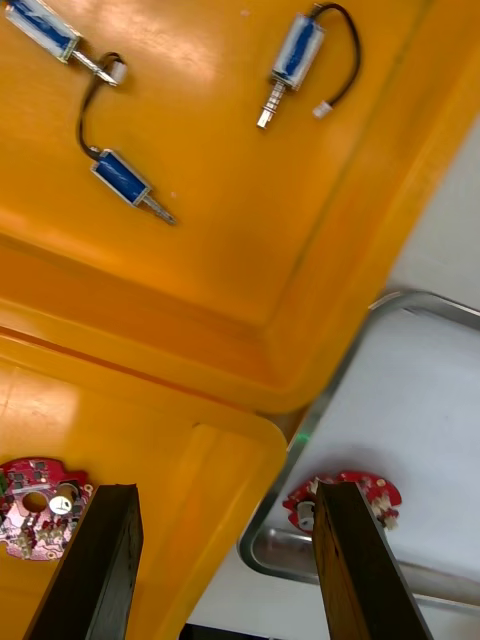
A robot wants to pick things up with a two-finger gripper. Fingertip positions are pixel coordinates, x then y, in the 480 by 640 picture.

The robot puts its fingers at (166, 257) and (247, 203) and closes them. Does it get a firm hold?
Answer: No

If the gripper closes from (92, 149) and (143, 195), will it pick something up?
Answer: No

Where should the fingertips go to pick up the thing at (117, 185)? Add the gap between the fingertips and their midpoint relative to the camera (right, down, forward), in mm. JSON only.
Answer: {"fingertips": [[103, 204], [147, 153]], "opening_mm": 38, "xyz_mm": [-59, -73, 220]}

